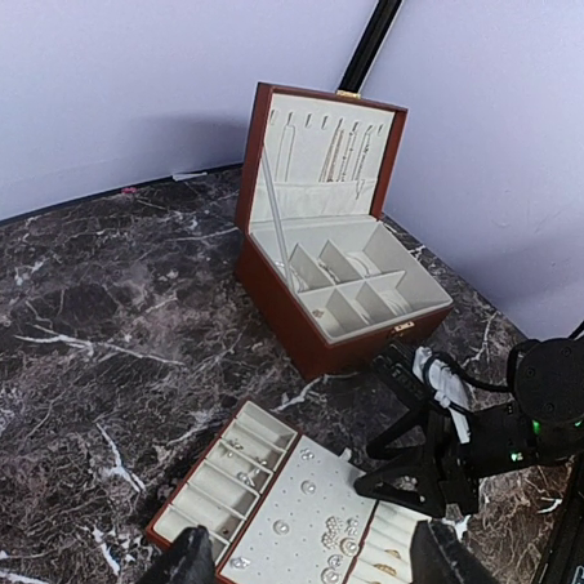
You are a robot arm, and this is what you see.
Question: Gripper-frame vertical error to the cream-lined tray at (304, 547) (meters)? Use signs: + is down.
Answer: 0.209

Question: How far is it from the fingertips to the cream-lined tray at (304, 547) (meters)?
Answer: 0.257

